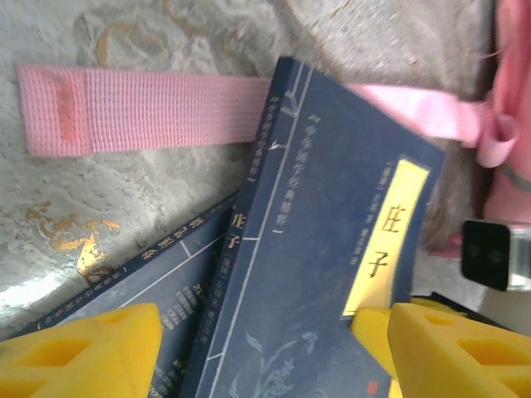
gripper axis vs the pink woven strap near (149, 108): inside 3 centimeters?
No.

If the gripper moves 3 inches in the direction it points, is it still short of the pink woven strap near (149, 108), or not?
No.

